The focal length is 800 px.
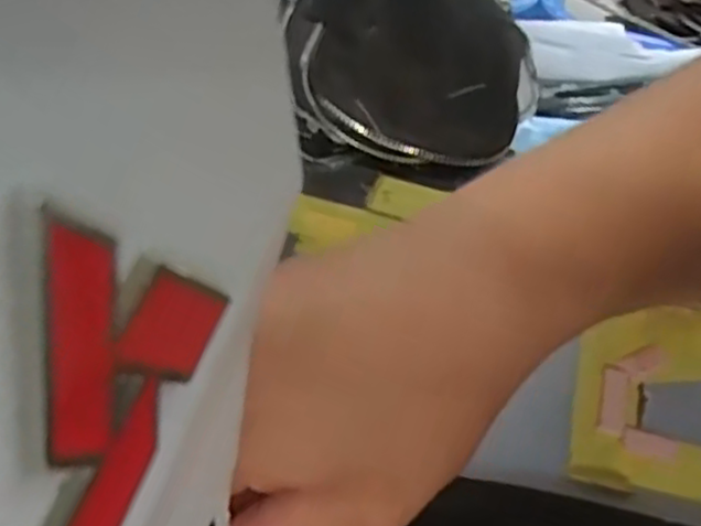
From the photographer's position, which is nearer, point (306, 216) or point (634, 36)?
point (306, 216)

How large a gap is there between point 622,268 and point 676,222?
0.087 ft

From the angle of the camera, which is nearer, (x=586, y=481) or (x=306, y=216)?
(x=586, y=481)

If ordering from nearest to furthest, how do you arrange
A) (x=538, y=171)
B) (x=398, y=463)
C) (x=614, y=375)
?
1. (x=398, y=463)
2. (x=538, y=171)
3. (x=614, y=375)

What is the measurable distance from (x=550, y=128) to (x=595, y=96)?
3.8 cm

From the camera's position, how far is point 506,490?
282 mm

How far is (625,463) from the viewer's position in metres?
0.30

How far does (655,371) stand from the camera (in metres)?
0.33

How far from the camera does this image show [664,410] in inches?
12.43

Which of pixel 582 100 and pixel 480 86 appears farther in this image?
pixel 582 100

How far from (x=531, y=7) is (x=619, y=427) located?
317 mm

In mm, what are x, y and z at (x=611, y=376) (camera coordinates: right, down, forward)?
(107, 47, 325)

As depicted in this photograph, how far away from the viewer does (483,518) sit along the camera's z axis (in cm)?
27.3

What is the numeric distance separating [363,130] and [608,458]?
0.575ft

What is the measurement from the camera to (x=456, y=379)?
8.42 inches

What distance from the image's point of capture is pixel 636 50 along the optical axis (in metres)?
0.46

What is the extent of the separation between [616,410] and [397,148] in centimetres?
14.9

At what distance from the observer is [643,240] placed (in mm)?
241

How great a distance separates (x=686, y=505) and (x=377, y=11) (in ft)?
0.85

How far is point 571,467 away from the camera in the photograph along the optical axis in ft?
0.97

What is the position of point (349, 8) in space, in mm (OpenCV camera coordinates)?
(0, -125, 393)

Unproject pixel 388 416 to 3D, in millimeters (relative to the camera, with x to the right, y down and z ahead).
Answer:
(10, 39, 205)

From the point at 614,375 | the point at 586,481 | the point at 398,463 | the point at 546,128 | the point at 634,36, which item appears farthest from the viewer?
the point at 634,36
